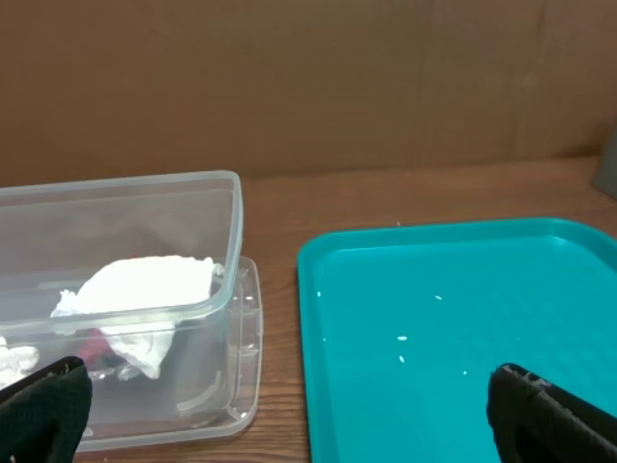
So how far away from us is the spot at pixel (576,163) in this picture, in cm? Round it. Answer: ~61cm
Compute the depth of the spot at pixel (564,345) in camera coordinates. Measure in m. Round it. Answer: ~0.31m
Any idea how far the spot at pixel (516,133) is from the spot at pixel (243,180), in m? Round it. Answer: ~0.40m
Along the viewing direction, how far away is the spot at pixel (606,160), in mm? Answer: ~530mm
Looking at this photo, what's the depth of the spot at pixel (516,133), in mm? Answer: ~608mm
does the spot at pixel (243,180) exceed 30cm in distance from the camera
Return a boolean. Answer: true
